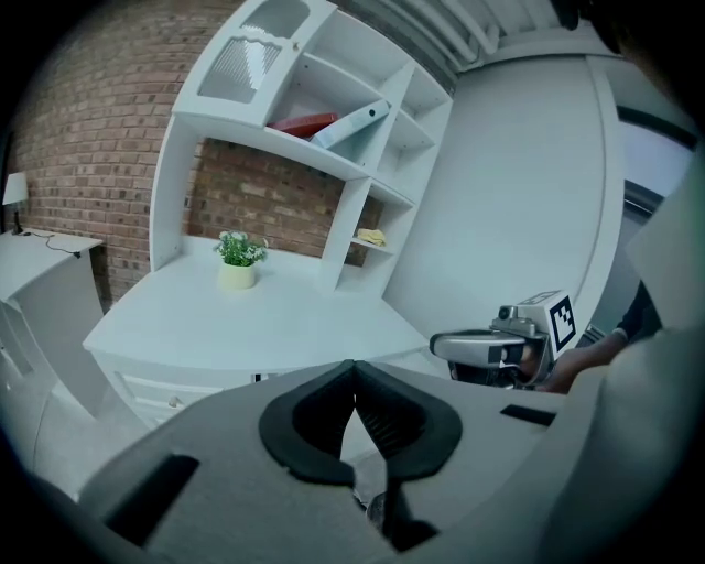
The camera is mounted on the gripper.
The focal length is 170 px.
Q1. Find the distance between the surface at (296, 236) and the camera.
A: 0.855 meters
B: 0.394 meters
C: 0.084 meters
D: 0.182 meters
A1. A

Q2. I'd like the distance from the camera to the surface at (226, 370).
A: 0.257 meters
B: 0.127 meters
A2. A

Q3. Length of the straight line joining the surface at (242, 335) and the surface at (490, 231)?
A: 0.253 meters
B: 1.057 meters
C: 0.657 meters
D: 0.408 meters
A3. B

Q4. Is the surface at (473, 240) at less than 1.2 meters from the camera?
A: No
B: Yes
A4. B

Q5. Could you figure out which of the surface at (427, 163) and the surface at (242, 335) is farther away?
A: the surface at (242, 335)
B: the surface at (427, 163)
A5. B

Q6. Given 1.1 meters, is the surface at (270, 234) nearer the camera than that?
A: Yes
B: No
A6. A

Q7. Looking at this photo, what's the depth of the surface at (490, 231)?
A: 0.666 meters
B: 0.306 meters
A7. A

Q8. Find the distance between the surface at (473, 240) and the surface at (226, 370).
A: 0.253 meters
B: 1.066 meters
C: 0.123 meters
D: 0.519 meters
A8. B

